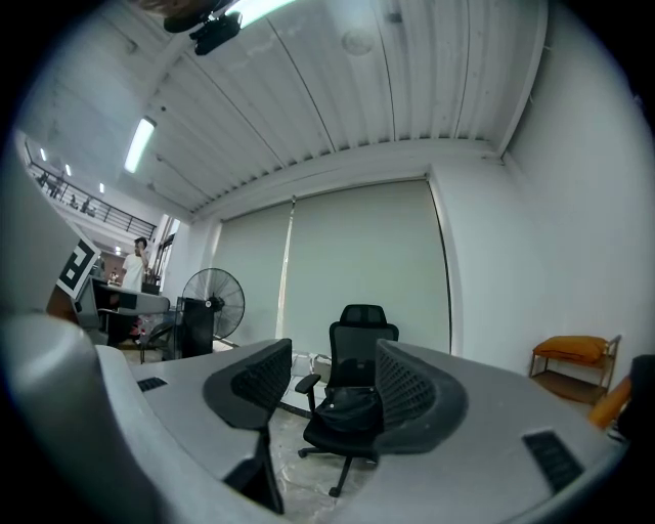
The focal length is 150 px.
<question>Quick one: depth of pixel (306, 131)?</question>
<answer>The camera is 154.0 cm from pixel (306, 131).</answer>
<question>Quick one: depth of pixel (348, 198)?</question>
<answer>The camera is 194.2 cm from pixel (348, 198).</answer>
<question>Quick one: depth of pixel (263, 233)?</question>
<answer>The camera is 229.4 cm from pixel (263, 233).</answer>
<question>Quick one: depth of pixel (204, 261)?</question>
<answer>The camera is 251.0 cm from pixel (204, 261).</answer>
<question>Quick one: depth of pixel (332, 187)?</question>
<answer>The camera is 201.3 cm from pixel (332, 187).</answer>
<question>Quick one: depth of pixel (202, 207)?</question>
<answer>The camera is 290.4 cm from pixel (202, 207).</answer>
